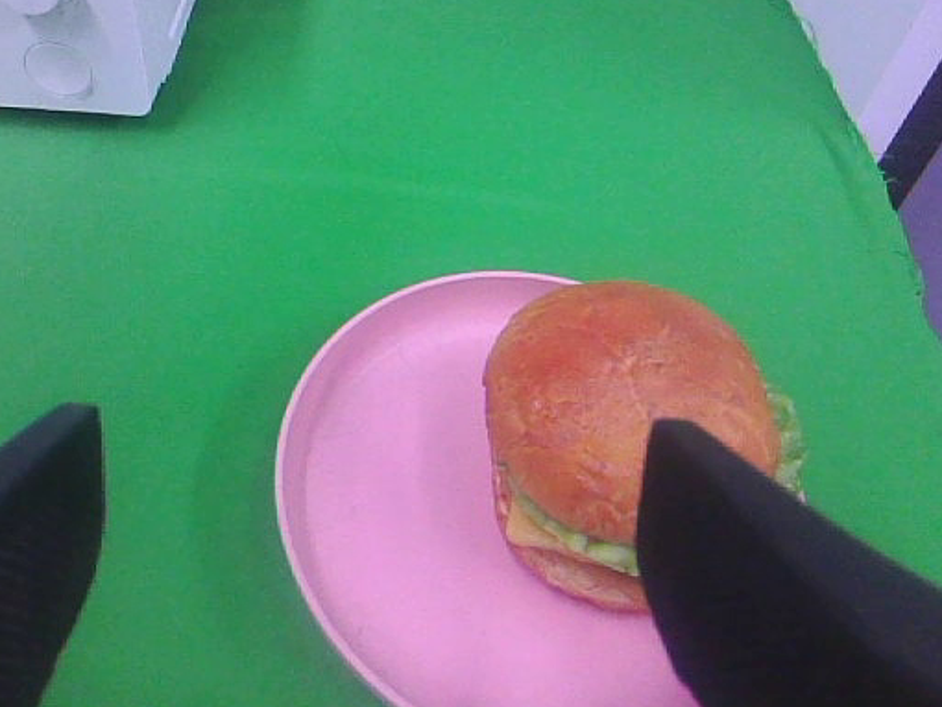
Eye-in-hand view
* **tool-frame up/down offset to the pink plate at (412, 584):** Down by 179 mm
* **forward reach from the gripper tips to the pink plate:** 181 mm
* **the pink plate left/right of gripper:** Right
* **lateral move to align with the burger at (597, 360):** Right by 78 mm
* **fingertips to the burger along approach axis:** 181 mm
